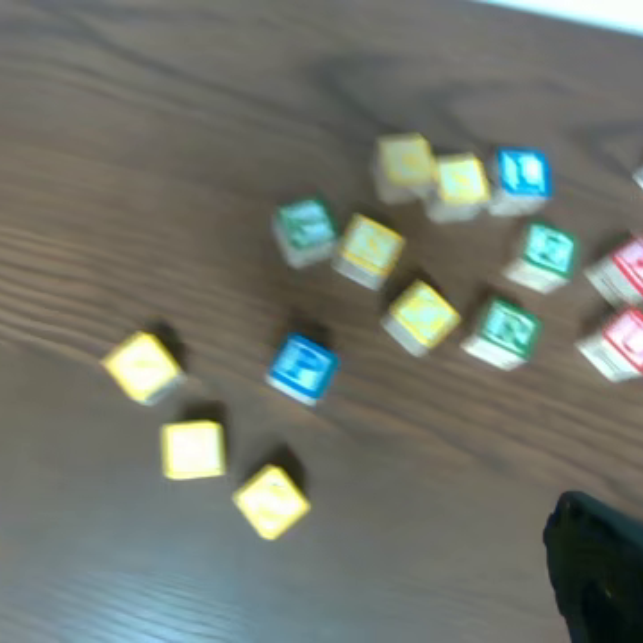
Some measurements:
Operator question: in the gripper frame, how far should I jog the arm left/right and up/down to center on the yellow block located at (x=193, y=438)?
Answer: left: 39 millimetres, down: 133 millimetres
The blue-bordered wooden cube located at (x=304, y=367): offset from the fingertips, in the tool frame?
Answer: right: 24 millimetres, down: 102 millimetres, forward: 226 millimetres
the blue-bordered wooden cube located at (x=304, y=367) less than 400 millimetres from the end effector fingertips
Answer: yes
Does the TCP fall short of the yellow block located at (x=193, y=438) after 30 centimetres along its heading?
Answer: no
